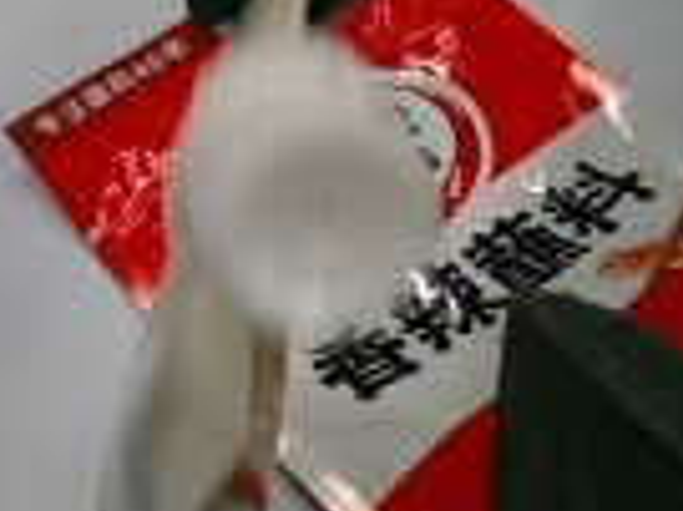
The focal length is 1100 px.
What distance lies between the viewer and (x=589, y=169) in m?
0.341

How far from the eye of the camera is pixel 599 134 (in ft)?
1.143

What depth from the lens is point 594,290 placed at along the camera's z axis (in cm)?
30.7

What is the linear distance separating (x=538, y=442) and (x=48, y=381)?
216mm

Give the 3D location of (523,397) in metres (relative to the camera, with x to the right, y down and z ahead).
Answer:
(0.016, 0.013, 0.104)

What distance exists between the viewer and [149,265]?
1.035ft

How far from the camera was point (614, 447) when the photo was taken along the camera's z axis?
0.090 meters

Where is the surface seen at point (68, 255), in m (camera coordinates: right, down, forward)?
(-0.081, 0.000, 0.317)

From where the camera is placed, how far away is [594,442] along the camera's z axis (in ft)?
0.304

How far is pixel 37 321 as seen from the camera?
0.304 m

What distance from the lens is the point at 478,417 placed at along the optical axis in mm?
282

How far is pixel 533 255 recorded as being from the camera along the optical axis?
322mm

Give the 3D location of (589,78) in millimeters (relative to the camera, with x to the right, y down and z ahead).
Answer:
(72, -53, 359)

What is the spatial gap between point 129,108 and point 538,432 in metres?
0.256
